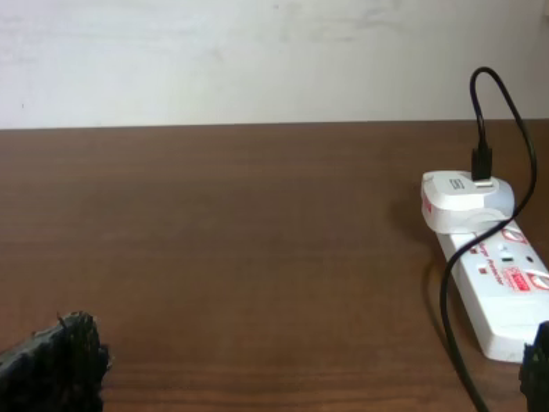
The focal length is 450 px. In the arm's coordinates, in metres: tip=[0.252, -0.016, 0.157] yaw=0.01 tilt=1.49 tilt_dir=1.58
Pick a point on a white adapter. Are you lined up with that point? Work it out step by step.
White adapter: at (509, 292)
Where the gripper would land, going straight down: below the picture
Error right in the picture ≈ 0.127 m
Error up in the picture ≈ 0.162 m
Picture right, in the arm's axes = (cos(yaw), sin(yaw)) = (cos(0.01), sin(0.01)) = (1.000, 0.010)
Picture up, in the arm's axes = (-sin(yaw), cos(yaw)) = (-0.010, 1.000)
Move = error right * picture right + error up * picture up = 0.127 * (1.000, 0.010) + 0.162 * (-0.010, 1.000) = (0.125, 0.163) m
Target = tip + move = (0.252, -0.016) + (0.125, 0.163) = (0.377, 0.147) m
Distance to move = sqrt(0.125^2 + 0.163^2) = 0.205 m
Lined up (within 0.02 m)? 0.205 >= 0.02, so no
